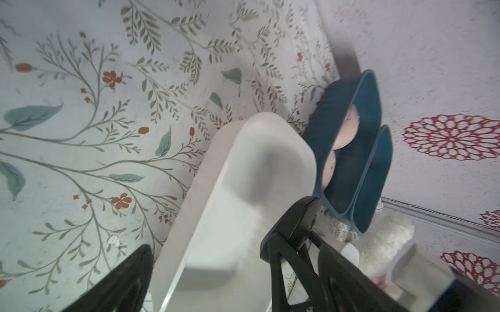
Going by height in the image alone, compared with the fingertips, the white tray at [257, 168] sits higher.
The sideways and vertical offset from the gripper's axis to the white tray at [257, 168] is 0.030 metres to the right and 0.049 metres down.
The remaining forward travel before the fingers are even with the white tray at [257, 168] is 0.165 metres.
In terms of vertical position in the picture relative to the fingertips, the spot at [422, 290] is further down.
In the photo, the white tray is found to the right of the gripper.
